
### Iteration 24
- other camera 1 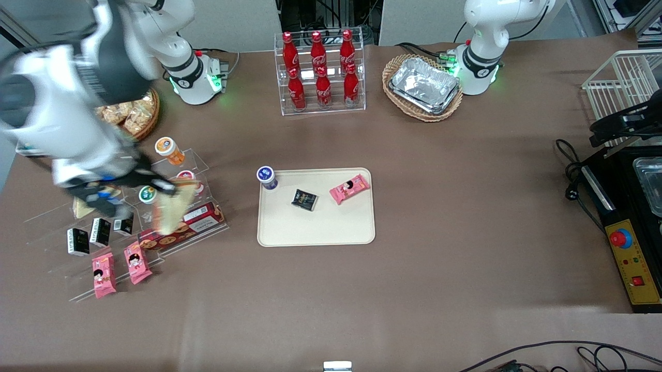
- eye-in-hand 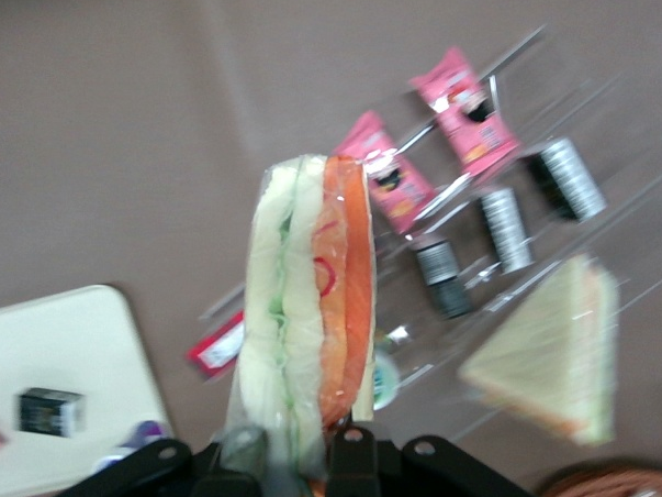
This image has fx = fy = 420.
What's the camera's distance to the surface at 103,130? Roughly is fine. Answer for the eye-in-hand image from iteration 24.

531 mm


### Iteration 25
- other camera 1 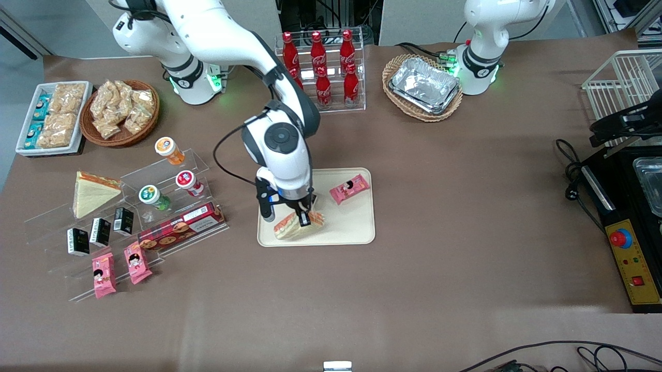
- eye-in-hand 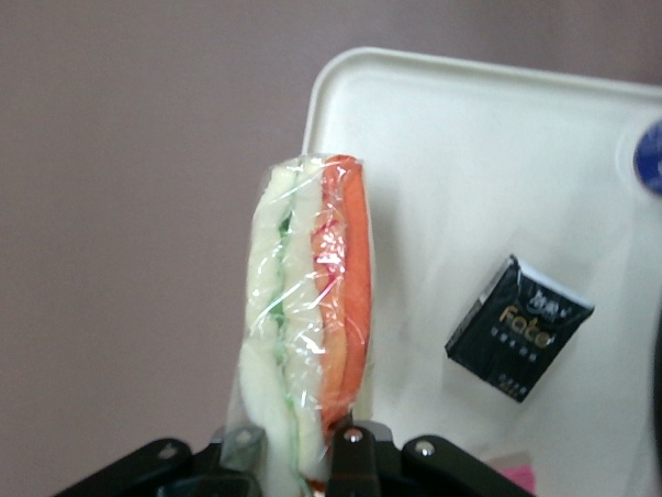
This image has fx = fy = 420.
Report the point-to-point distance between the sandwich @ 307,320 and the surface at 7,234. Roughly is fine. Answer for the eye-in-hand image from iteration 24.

600 mm

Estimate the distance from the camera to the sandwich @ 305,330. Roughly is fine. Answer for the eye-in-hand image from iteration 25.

127 mm

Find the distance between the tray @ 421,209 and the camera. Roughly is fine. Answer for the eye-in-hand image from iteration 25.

272 mm

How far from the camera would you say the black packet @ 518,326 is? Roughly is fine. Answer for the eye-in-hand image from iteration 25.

237 mm

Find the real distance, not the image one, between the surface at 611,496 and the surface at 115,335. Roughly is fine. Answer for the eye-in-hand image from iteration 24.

668 mm

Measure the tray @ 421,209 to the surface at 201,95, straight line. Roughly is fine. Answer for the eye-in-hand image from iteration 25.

172 mm

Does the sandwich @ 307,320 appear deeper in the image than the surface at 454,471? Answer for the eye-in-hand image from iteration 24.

Yep

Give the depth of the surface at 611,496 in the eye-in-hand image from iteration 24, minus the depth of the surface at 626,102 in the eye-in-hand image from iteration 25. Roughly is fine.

271 mm

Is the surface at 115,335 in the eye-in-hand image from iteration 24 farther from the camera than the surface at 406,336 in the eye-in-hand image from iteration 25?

Yep

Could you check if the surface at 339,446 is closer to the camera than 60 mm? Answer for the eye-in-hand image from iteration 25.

Nope

